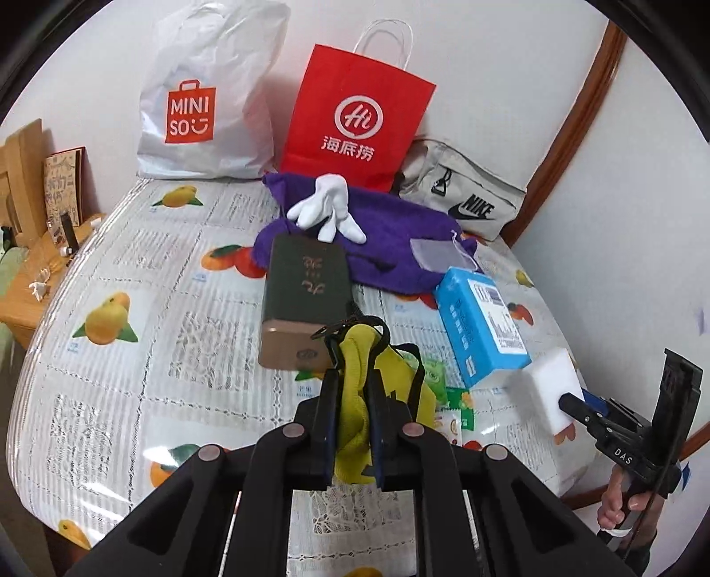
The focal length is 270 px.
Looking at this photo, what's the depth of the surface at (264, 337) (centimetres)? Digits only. 20.1
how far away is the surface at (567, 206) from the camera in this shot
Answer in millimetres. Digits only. 578
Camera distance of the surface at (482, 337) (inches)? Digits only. 11.2
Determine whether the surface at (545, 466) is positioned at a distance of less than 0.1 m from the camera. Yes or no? No
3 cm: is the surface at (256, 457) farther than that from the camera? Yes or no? Yes
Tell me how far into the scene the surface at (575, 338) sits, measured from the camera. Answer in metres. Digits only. 0.562
